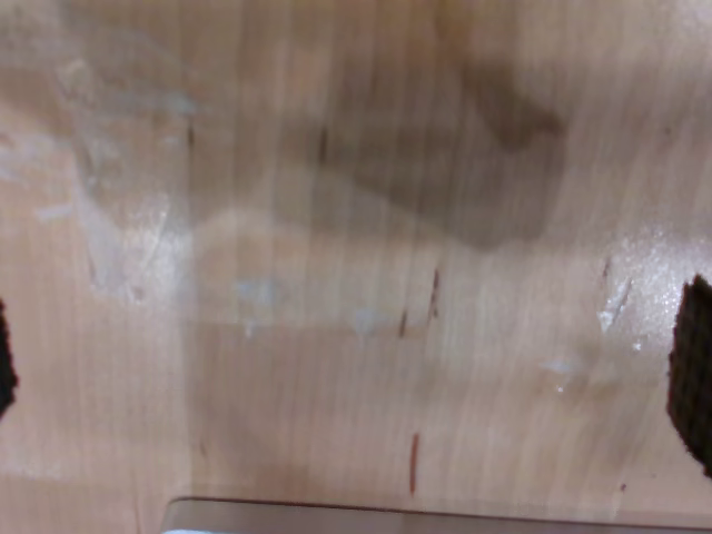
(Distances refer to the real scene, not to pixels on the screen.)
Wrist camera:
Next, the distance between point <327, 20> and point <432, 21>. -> ~15 millimetres.
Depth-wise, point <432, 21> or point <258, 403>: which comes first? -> Point <432, 21>.
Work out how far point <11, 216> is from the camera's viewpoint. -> ~114 millimetres.
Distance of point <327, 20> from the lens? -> ~97 millimetres.
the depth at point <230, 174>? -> ~109 millimetres.
